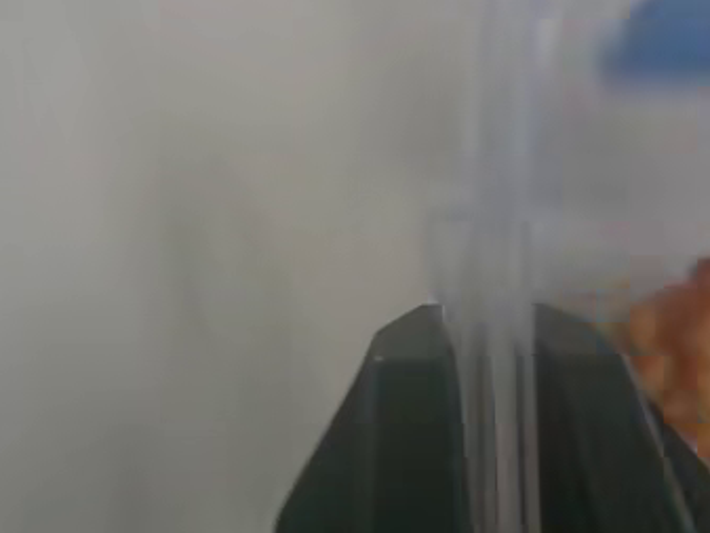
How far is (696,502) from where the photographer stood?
64 millimetres

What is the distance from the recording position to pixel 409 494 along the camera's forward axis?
62 millimetres

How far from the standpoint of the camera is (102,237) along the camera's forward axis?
5.09 inches

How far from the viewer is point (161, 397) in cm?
11.9

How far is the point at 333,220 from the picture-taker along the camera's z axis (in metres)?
0.129

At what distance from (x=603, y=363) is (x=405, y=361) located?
19 mm

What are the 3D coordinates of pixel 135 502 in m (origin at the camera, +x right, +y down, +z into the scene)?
(-0.028, 0.031, 0.111)

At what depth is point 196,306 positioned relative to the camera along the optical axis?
0.409 feet

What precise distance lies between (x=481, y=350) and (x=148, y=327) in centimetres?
5.5

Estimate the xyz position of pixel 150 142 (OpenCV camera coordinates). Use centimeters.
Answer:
(-3.2, -2.0, 13.5)

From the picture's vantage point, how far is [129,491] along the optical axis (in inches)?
4.41

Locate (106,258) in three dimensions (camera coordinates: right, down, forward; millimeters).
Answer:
(-37, -1, 128)

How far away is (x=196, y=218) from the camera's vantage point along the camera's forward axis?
0.426ft

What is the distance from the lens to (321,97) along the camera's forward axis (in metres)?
0.136
